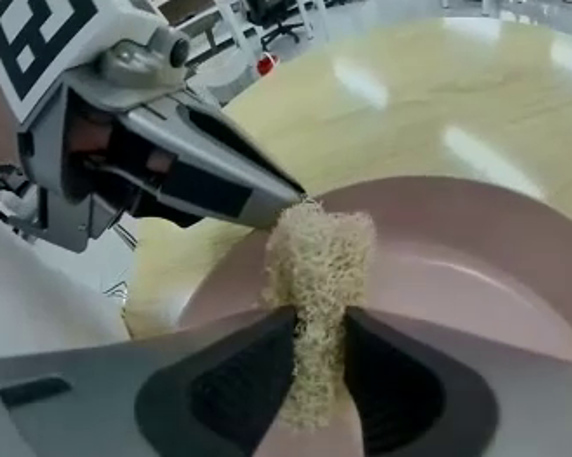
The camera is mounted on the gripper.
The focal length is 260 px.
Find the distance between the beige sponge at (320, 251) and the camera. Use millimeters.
110 mm
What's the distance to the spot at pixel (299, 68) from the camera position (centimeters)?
33.7 cm
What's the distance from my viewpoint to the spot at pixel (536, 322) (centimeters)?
10.2 cm
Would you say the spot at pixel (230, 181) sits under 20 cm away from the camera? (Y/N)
Y
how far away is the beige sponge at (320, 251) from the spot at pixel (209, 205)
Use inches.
2.4 in
